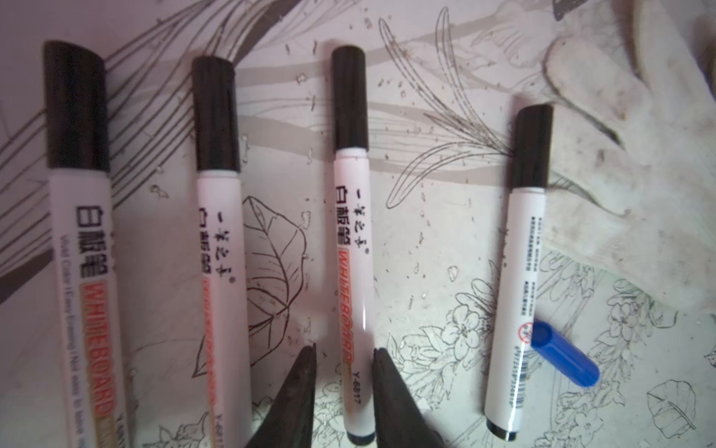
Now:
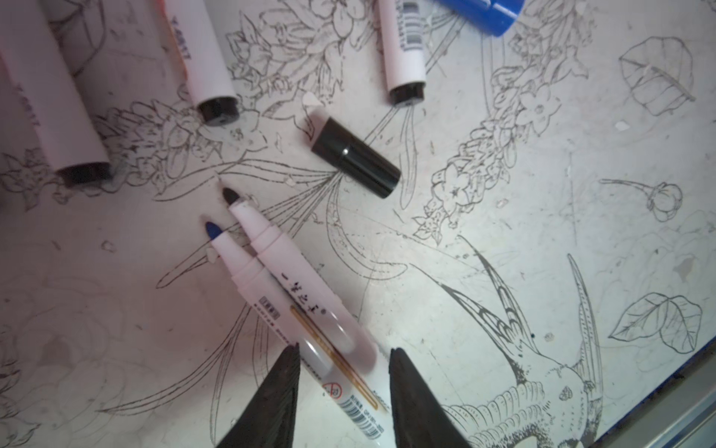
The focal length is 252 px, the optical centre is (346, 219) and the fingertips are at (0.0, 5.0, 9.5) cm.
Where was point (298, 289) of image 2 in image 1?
out of view
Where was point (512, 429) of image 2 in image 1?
out of view
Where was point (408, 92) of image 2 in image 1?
[506, 434]
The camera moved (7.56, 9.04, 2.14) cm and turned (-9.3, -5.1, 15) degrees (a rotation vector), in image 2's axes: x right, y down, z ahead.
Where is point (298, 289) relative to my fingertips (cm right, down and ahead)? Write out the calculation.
Same point in image 1: out of view, so can't triangulate
Depth by eye ~ 9.5 cm
Right of the camera = (x - centre x) * depth / focal length = (298 - 346) * 9.5 / 252 = -1.8 cm
Down from the camera = (y - centre y) * depth / focal length = (289 - 219) * 9.5 / 252 = 2.6 cm
Offset = (right, down, depth) - fingertips = (-1.8, 2.6, 9.5) - (0.0, 5.0, 9.5) = (-1.8, -2.4, 0.0) cm
Is that point where the fingertips would close? no
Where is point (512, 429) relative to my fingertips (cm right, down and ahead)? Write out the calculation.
Same point in image 1: out of view, so can't triangulate
Depth by eye ~ 13.9 cm
Right of the camera ~ 9.3 cm
Down from the camera ~ 10.9 cm
Offset = (right, down, depth) - fingertips = (9.3, 10.9, 13.9) - (0.0, 5.0, 9.5) = (9.3, 5.9, 4.4) cm
Is that point where the fingertips would close? no
